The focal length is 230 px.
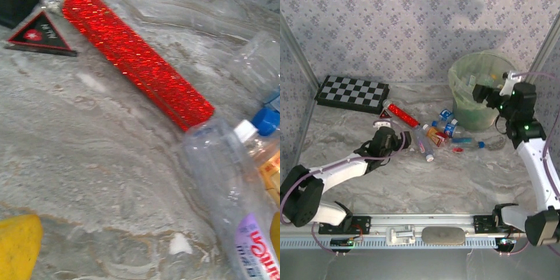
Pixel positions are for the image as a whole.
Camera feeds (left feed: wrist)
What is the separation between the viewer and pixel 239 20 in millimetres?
379

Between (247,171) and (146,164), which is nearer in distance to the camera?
(247,171)

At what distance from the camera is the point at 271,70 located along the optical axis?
26.4cm

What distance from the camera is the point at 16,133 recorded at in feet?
0.647

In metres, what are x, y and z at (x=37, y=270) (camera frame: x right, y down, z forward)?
(-0.072, 0.092, 0.163)

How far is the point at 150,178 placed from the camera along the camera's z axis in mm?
216

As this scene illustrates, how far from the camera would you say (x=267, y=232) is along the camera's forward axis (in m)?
0.170

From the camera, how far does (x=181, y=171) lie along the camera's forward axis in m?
0.228

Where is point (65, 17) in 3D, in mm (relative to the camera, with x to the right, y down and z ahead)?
(-78, -129, 242)

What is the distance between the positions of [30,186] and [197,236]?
0.150 m

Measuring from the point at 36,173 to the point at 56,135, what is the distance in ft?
0.121

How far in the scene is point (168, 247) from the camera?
195mm

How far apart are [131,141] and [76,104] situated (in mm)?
64

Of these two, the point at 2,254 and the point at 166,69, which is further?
the point at 166,69

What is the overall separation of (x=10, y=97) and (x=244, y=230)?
0.227 metres

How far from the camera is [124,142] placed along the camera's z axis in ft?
0.732

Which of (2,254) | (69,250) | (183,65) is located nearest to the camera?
(2,254)
